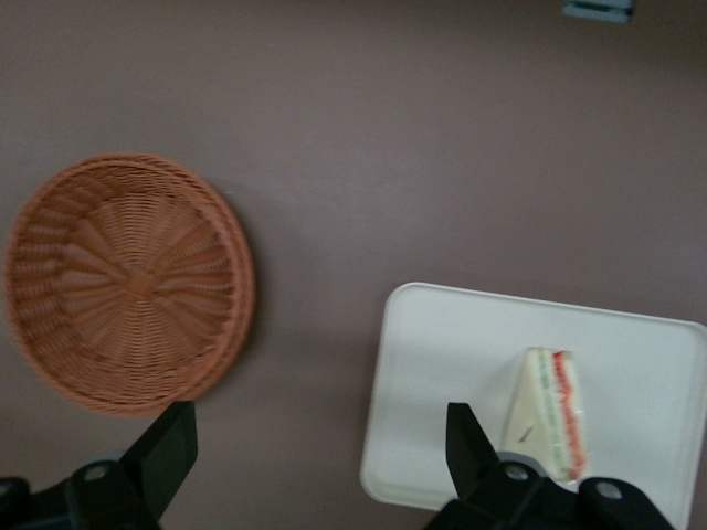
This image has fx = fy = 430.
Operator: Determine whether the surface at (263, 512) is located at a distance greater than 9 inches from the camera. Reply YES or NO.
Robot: YES
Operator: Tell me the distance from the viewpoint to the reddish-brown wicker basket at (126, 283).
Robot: 20.2 inches
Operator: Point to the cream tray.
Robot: (442, 363)
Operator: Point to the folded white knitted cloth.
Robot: No folded white knitted cloth in view, so I can't say.
